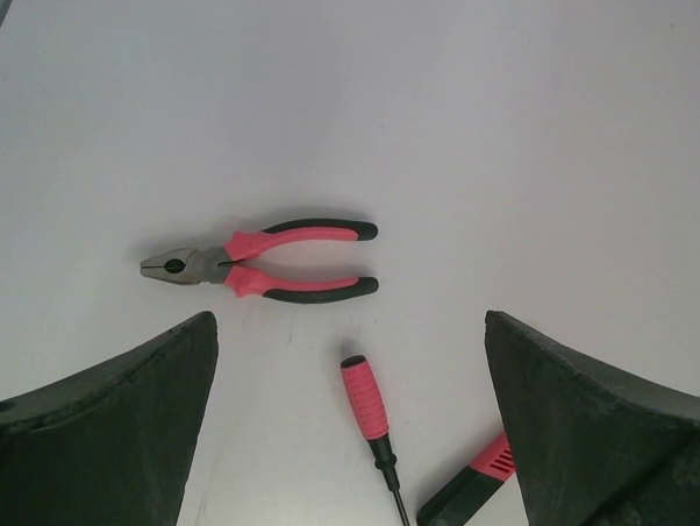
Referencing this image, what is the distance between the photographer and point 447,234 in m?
0.353

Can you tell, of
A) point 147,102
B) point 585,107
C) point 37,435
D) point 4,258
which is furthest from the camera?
point 585,107

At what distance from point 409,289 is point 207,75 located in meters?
0.218

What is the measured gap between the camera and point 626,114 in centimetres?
40.0

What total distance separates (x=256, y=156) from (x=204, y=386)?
0.229 metres

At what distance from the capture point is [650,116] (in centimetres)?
40.5

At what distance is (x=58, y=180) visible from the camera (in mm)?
305

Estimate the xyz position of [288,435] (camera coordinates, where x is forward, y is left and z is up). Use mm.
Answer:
(312, 42, -120)

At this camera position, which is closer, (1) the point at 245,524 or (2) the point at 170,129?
(1) the point at 245,524

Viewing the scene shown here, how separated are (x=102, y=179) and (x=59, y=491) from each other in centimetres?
28.5

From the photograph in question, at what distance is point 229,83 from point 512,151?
23.0 cm

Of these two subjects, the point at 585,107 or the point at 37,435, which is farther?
the point at 585,107

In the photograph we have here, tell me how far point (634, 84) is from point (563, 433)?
42.9 cm

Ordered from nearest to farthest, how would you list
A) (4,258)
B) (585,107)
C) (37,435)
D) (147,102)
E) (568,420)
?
(37,435) < (568,420) < (4,258) < (147,102) < (585,107)

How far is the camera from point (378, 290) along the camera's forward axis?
0.337 metres

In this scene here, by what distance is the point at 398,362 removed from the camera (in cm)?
33.3

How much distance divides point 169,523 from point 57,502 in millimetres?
48

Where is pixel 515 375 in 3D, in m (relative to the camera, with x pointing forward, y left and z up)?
(0.121, -0.045, -0.030)

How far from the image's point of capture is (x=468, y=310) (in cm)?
34.8

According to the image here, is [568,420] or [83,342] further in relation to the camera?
[83,342]

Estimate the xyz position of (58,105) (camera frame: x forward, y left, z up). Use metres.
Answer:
(0.312, 0.200, 0.108)

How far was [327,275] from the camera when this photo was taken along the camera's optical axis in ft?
1.087

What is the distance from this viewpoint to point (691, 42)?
42.6 centimetres
